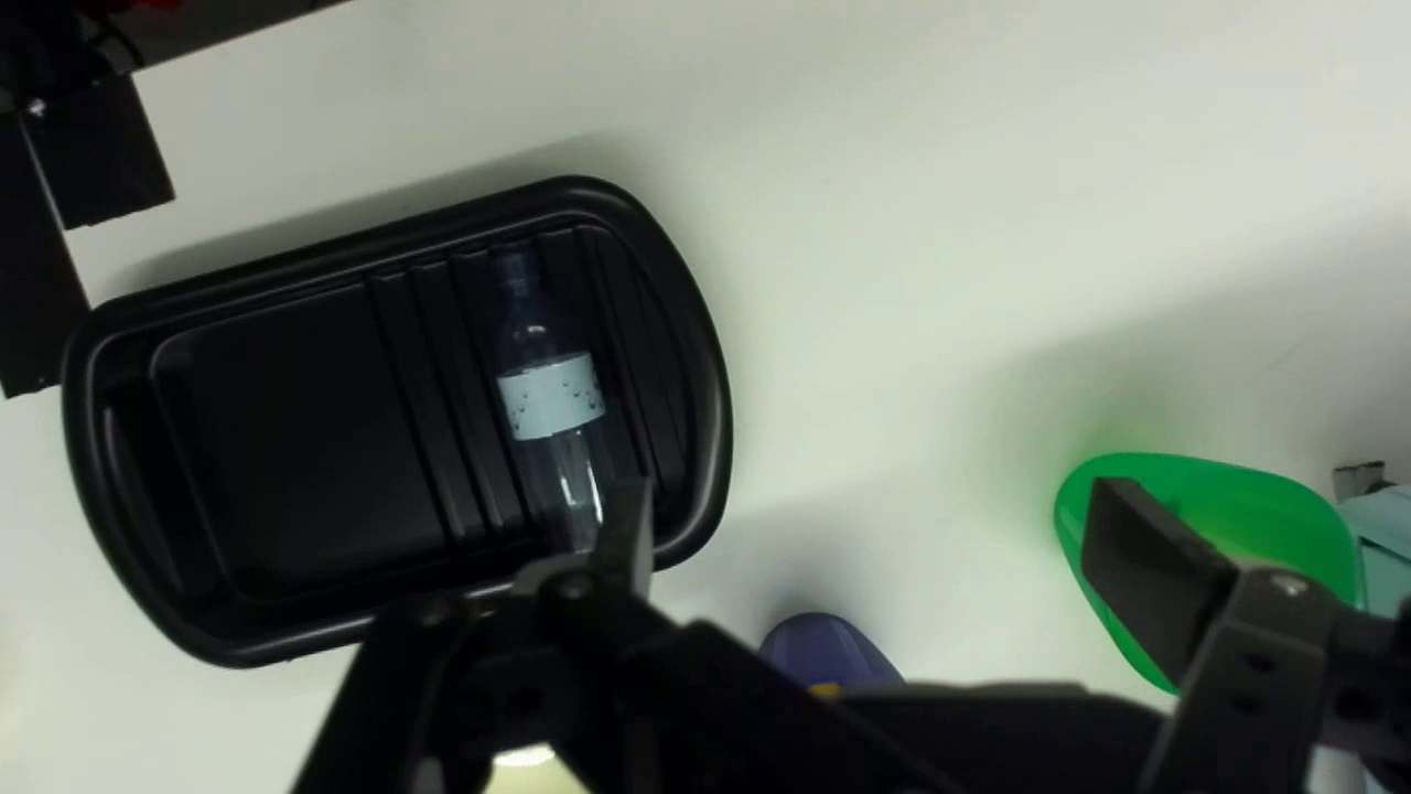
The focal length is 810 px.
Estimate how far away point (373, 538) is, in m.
0.35
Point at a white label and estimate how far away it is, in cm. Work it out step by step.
Pixel: (551, 395)
Endpoints: (506, 411), (597, 385)
Size in pixels = sqrt((597 - 506)^2 + (411 - 385)^2) = 95 px
Actual size ≈ 3.5 cm
Depth = focal length * actual size / size in pixels = 810 * 3.5 / 95 = 29.8 cm
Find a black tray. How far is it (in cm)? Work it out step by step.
Pixel: (301, 492)
Endpoints: (83, 505), (718, 346)
Size in pixels = sqrt((718 - 83)^2 + (505 - 346)^2) = 655 px
Actual size ≈ 25.8 cm
Depth = focal length * actual size / size in pixels = 810 * 25.8 / 655 = 31.9 cm
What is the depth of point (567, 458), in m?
0.31
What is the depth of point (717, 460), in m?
0.31
